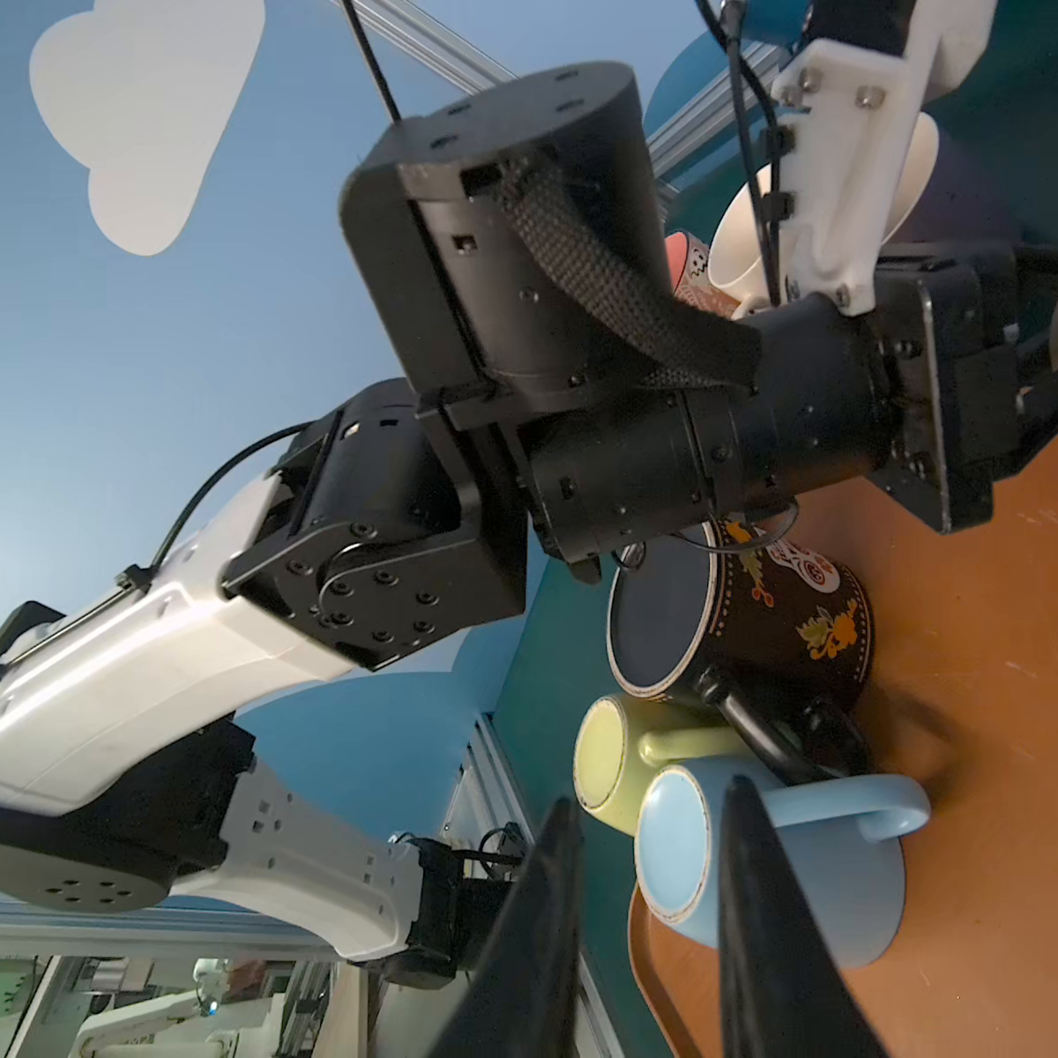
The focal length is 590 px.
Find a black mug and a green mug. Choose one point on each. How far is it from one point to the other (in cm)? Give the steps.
Black mug: pixel (741, 633), depth ≈ 28.8 cm
Green mug: pixel (635, 733), depth ≈ 32.3 cm
Difference across the image ≈ 7.7 cm
Depth difference = 32.3 - 28.8 = 3.5 cm
Straight-line distance = √(difference across the image² + depth difference²) = √(7.7² + 3.5²) = 8.5 cm
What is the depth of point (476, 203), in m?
0.126
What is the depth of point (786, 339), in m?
0.171
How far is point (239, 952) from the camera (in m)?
0.700
